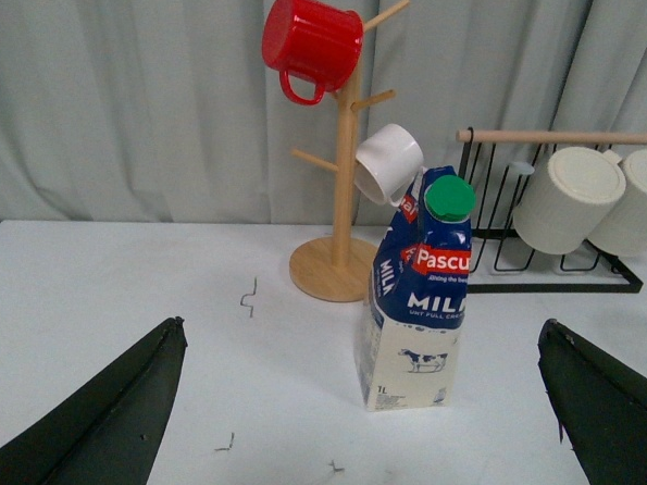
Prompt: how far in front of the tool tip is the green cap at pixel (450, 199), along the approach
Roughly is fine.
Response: 7 inches

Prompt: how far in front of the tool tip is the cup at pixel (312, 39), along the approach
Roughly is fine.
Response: 12 inches

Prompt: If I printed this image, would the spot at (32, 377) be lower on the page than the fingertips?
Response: yes

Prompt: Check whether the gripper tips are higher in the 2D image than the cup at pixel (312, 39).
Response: no

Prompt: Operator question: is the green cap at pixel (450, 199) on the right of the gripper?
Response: yes

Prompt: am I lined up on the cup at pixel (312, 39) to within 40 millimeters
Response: yes

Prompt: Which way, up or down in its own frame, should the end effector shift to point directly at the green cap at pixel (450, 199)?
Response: down

